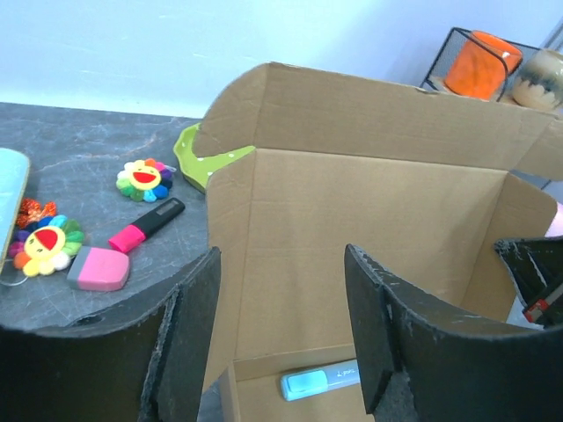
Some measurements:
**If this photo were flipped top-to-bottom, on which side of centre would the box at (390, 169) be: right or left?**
right

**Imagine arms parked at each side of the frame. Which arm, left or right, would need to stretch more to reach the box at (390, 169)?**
left

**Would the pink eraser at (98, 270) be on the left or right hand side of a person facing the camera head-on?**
right

